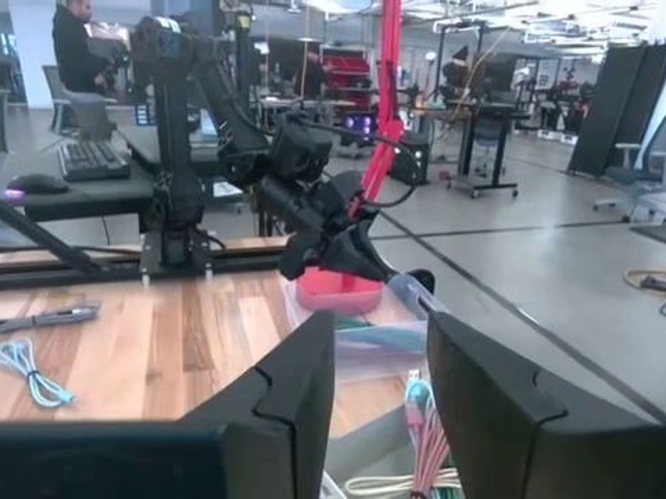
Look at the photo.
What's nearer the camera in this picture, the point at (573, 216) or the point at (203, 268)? point at (203, 268)
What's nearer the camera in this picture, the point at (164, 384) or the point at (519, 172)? point at (164, 384)
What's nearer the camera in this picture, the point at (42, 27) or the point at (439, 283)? point at (439, 283)
